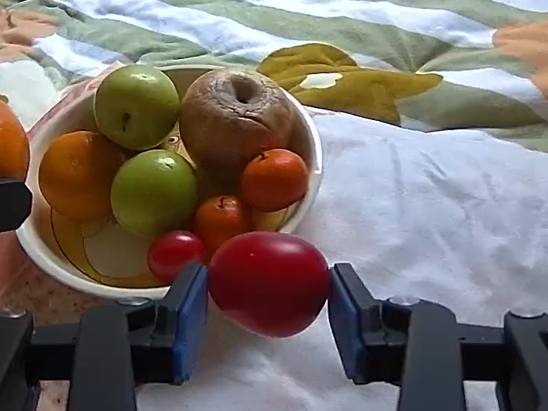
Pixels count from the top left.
Input: Work out whether the red fruit at pixel (270, 279) or the wrinkled brown apple at pixel (237, 116) is the more distant one.
Output: The wrinkled brown apple.
Input: depth from camera for the bowl at pixel (98, 259)
Output: 0.332 m.
Input: gripper aperture needed for the red fruit at pixel (270, 279)?
Output: 0.031 m.
Input: Hey, how wide's the wrinkled brown apple at pixel (237, 116)?
Output: 0.069 m.
